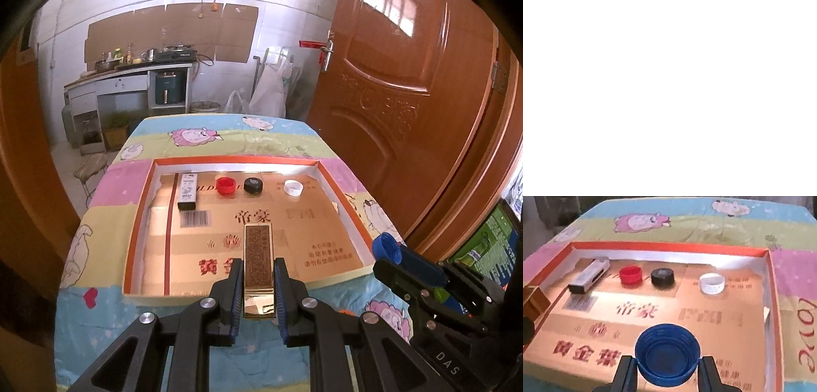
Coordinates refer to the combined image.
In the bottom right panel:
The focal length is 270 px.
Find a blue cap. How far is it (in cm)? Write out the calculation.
Location: (667, 355)
Endpoints: (667, 323), (667, 387)
Span in the image = 387 − 323 = 64 px
True span ≈ 3.1 cm
Depth = focal length × true span / span in the image = 270 × 3.1 / 64 = 13.1 cm
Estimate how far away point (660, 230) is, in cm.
49.0
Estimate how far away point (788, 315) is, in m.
0.283
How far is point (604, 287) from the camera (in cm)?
34.8
